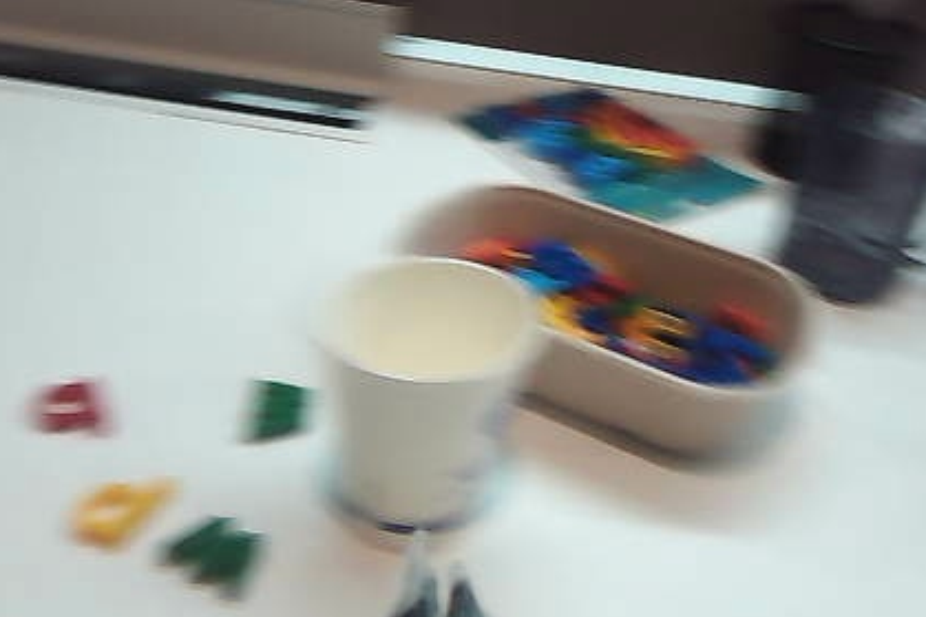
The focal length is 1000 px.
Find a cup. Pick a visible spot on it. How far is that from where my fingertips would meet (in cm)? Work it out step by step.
Where the fingertips would meet: at (438, 598), depth ≈ 9.6 cm
Cup: at (434, 341), depth ≈ 37.6 cm
Ahead = object depth − fingertip depth = 37.6 − 9.6 = 28.0 cm
Right of the fingertips ≈ -2.8 cm
Down from the fingertips ≈ 1.3 cm
Total distance = √(ahead² + right² + down²) = √(28.0² + (-2.8)² + 1.3²) = 28.2 cm
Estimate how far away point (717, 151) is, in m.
0.690
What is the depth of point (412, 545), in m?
0.353
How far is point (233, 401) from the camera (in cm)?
41.4
